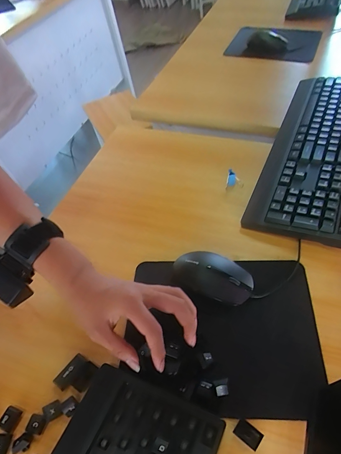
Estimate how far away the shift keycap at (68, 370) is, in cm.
33.8
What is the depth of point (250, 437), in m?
0.290
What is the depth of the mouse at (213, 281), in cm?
38.3
